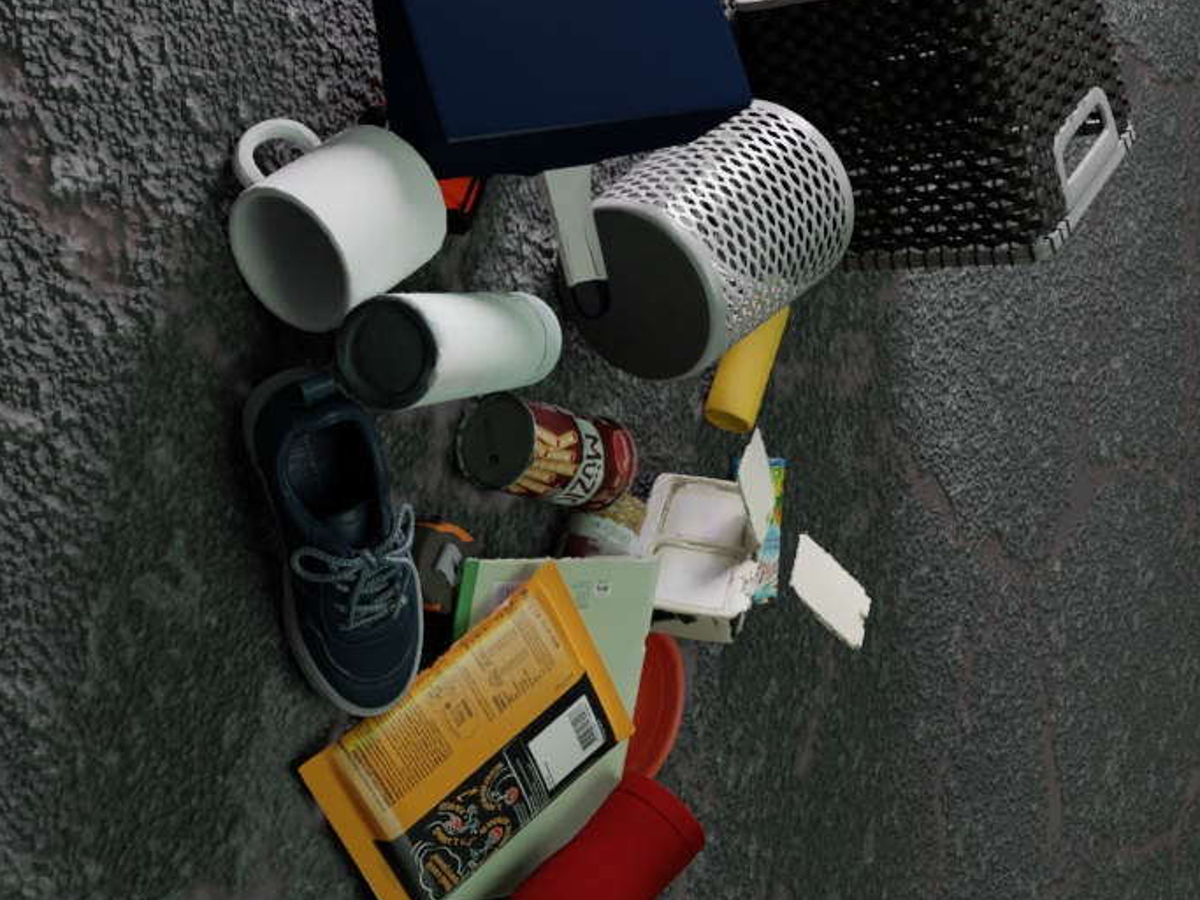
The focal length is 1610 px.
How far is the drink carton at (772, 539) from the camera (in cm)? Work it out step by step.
Edges: (772, 457), (760, 605)
Actual size: about 12.9 cm
Size in the image = sqrt((772 - 760)^2 + (605 - 457)^2) = 148 px
Depth = focal length * actual size / size in the image = 1610 * 12.9 / 148 = 140.3 cm
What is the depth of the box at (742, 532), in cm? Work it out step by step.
Edges: (652, 601), (870, 601)
Actual size: about 16.4 cm
Size in the image = 870 - 652 = 218 px
Depth = focal length * actual size / size in the image = 1610 * 16.4 / 218 = 121.1 cm
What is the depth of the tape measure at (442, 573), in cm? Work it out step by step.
Edges: (446, 522), (446, 615)
Actual size: about 6.2 cm
Size in the image = 615 - 522 = 93 px
Depth = focal length * actual size / size in the image = 1610 * 6.2 / 93 = 107.3 cm
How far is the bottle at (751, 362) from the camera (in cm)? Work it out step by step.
Edges: (781, 307), (743, 433)
Actual size: about 11.1 cm
Size in the image = sqrt((781 - 743)^2 + (433 - 307)^2) = 132 px
Depth = focal length * actual size / size in the image = 1610 * 11.1 / 132 = 135.4 cm
